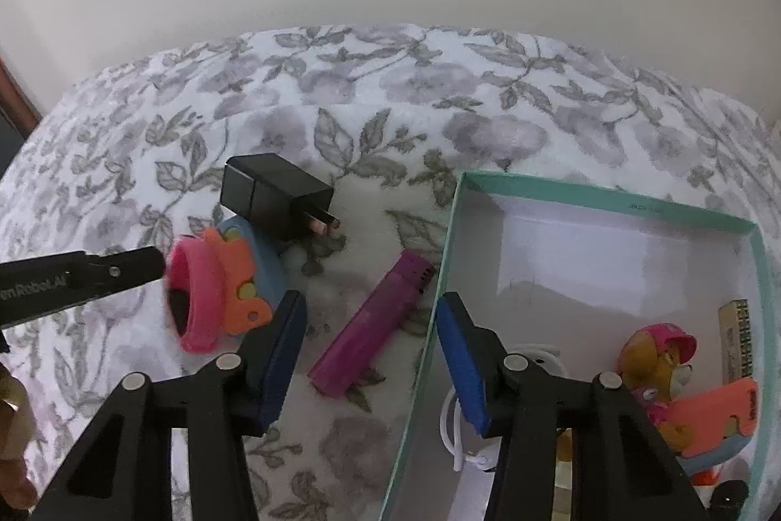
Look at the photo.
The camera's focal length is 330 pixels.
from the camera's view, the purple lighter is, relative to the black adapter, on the right.
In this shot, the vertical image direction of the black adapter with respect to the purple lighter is up.
